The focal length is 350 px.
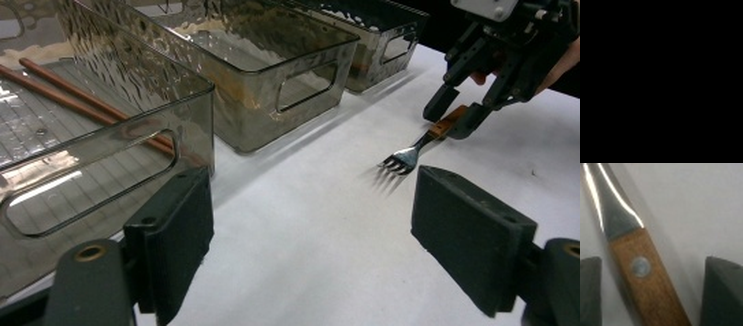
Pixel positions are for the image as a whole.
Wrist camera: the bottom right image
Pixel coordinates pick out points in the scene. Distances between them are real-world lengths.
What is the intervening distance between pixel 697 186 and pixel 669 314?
0.147 feet

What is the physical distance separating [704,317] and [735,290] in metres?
0.026

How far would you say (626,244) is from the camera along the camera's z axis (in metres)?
0.104

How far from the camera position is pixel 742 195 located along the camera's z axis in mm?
120

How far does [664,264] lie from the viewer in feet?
0.381

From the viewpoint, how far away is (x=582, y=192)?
117 millimetres

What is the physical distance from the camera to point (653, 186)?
0.118 m

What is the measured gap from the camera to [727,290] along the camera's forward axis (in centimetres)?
8.0

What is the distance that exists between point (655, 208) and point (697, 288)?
31 mm

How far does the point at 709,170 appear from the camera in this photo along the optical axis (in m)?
0.120

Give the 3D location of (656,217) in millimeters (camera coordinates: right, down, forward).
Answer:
(-2, -9, 117)

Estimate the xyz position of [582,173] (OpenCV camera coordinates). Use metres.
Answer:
(-0.027, -0.024, 0.117)

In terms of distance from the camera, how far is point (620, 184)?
118 millimetres

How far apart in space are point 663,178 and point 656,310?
0.149 feet

